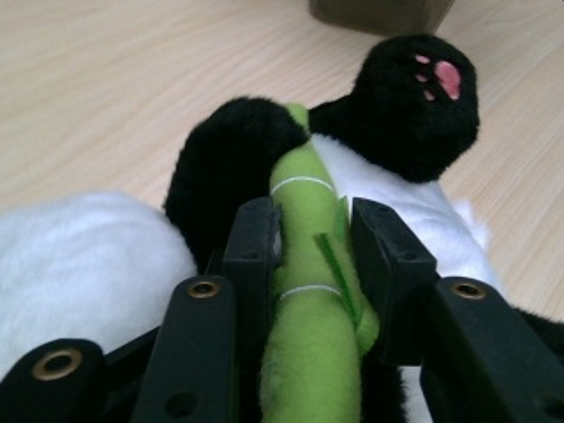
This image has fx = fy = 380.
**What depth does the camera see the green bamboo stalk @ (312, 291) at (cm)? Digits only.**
8

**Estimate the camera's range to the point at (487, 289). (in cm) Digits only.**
7

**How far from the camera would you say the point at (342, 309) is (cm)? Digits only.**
8

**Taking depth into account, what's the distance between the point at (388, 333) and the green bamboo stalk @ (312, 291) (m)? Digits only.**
0.02

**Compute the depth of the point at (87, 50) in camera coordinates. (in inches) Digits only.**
12

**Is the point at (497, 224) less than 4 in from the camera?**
no

